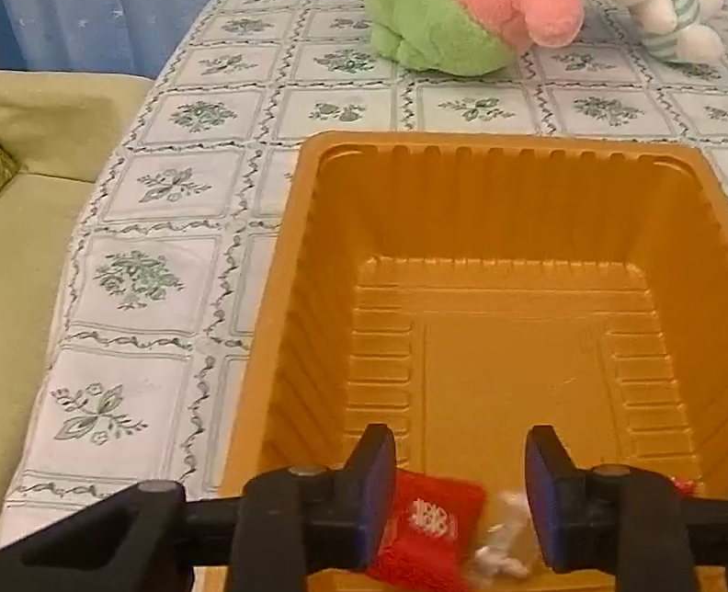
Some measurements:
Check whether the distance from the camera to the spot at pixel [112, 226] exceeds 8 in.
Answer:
yes
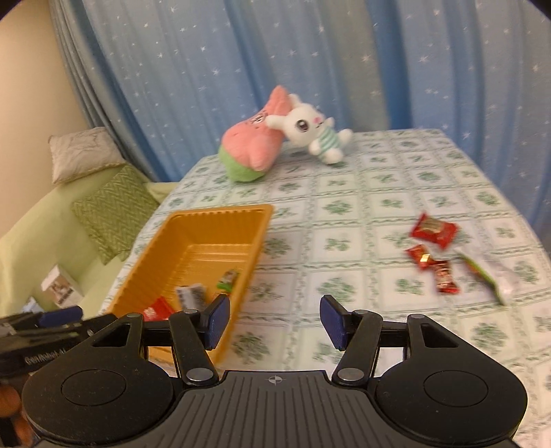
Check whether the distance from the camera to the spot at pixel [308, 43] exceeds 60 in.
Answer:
no
